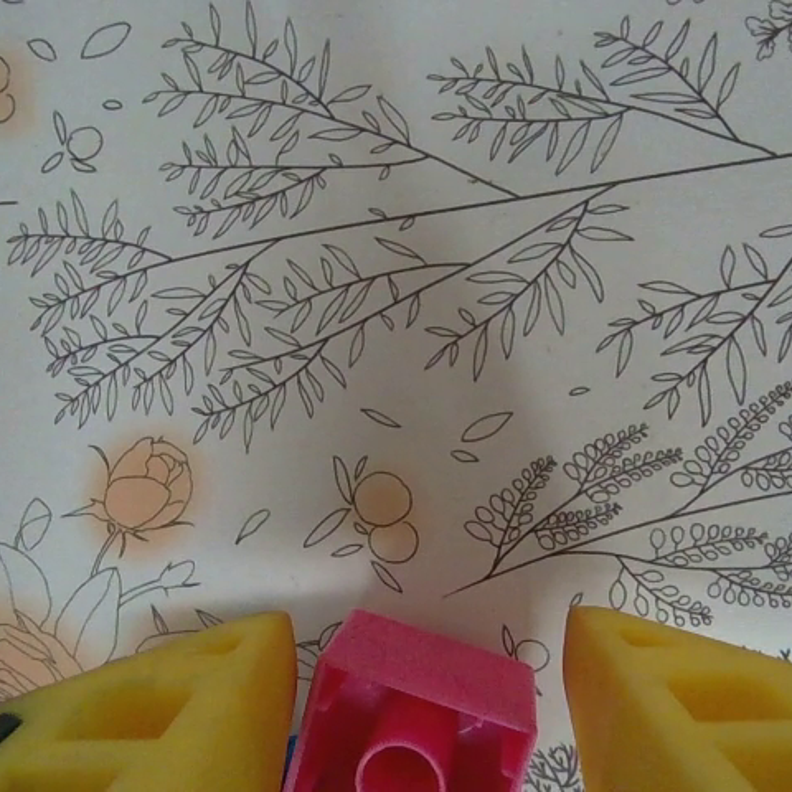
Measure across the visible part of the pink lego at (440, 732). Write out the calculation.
Real span ≈ 3.2 cm
Endpoints: (309, 696), (529, 757)
Apparent span = √((529 - 309)² + (757 - 696)²) = 228 px
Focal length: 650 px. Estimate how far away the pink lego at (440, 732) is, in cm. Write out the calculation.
Depth = focal length × real span / apparent span = 650 × 3.2 / 228 = 9.1 cm
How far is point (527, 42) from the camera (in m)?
0.106
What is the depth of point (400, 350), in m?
0.111
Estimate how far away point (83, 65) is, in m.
0.118
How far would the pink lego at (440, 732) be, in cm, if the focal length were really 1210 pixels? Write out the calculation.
Depth = focal length × real span / apparent span = 1210 × 3.2 / 228 = 17.0 cm
